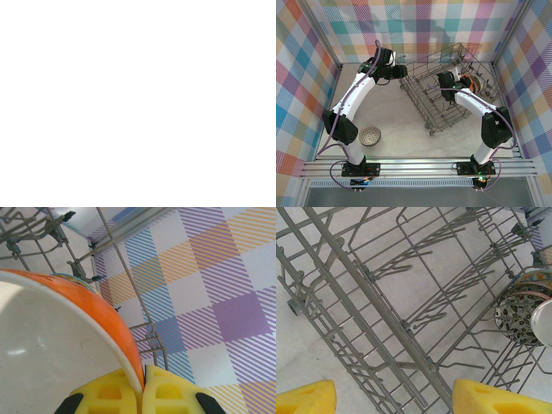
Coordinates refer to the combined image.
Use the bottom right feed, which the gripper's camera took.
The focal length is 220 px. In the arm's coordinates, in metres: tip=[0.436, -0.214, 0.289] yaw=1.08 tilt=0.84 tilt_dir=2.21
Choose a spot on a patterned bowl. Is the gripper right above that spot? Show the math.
Patterned bowl: pixel (517, 318)
Going straight down, the gripper lands at: (316, 377)
Error right in the picture ≈ 0.385 m
Error up in the picture ≈ 0.115 m
Picture right, in the arm's axes = (cos(yaw), sin(yaw)) = (cos(1.08), sin(1.08)) = (0.471, 0.882)
Picture up, in the arm's axes = (-sin(yaw), cos(yaw)) = (-0.882, 0.471)
Move = error right × picture right + error up × picture up = 0.385 × (0.471, 0.882) + 0.115 × (-0.882, 0.471) = (0.080, 0.394) m
Target = tip + move = (0.436, -0.214) + (0.080, 0.394) = (0.516, 0.180) m
Length of the move = √(0.080² + 0.394²) = 0.402 m
Lined up (within 0.02 m)? 0.402 ≥ 0.02, so no
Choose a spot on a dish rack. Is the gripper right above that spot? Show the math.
Dish rack: pixel (351, 267)
Going straight down, the gripper lands at: (316, 377)
Error right in the picture ≈ -0.017 m (measured parallel to the ground, though from here the point appears right of the landing spot)
Error up in the picture ≈ 0.062 m
Picture right, in the arm's axes = (cos(yaw), sin(yaw)) = (cos(1.08), sin(1.08)) = (0.471, 0.882)
Picture up, in the arm's axes = (-sin(yaw), cos(yaw)) = (-0.882, 0.471)
Move = error right × picture right + error up × picture up = -0.017 × (0.471, 0.882) + 0.062 × (-0.882, 0.471) = (-0.063, 0.014) m
Target = tip + move = (0.436, -0.214) + (-0.063, 0.014) = (0.373, -0.200) m
Length of the move = √((-0.063)² + 0.014²) = 0.065 m
Lined up (within 0.02 m)? 0.065 ≥ 0.02, so no
